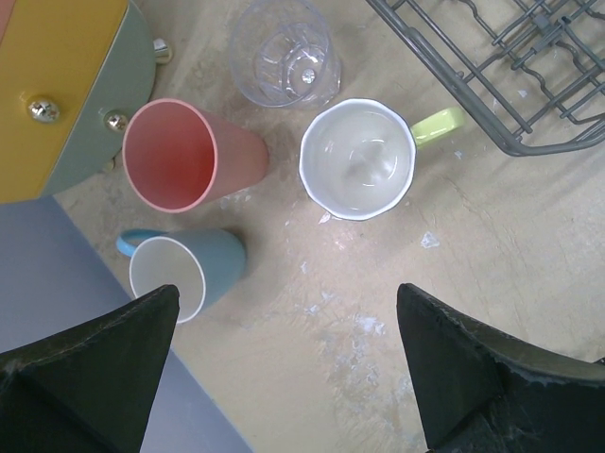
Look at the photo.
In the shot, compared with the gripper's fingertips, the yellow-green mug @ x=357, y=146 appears higher.
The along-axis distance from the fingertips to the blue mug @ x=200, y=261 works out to 11.5 cm.
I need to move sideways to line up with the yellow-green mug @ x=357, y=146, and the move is 6.0 cm to the right.
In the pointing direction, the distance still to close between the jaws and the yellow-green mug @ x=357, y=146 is 22.3 cm.
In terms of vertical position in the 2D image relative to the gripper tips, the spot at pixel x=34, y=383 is further down.
